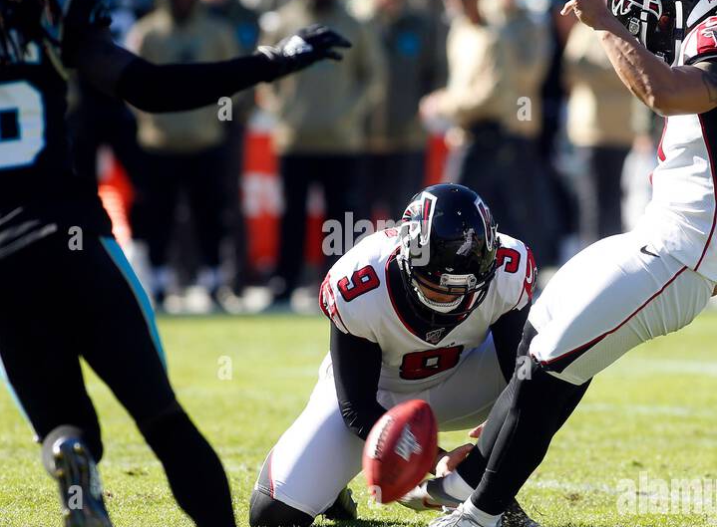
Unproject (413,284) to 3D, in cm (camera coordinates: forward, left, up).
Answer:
(607, -17, -6)

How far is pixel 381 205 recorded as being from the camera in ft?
46.7

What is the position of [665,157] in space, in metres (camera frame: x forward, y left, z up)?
(5.89, -0.92, 0.32)

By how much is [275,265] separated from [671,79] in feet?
29.3

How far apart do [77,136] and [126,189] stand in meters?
1.34

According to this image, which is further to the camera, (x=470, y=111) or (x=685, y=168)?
(x=470, y=111)

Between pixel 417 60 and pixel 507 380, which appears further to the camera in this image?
pixel 417 60

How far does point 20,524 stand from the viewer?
6.09 meters

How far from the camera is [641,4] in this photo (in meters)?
5.91

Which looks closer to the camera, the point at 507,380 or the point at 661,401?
the point at 507,380

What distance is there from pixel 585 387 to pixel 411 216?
2.45ft

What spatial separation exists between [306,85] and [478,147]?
1.28 metres

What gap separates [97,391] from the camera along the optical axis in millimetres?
9818

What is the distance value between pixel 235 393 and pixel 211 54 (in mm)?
4422

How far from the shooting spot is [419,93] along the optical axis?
1405cm

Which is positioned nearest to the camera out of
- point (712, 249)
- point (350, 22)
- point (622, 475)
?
point (712, 249)

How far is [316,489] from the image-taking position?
6.16 meters

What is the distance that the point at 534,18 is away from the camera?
45.5 ft

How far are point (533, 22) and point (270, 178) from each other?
8.78 ft

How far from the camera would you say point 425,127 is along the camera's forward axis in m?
14.3

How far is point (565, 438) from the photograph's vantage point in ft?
27.0

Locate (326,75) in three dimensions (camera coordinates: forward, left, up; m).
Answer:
(13.64, 0.22, 1.31)

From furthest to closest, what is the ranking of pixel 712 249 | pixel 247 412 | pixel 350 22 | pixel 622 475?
pixel 350 22, pixel 247 412, pixel 622 475, pixel 712 249
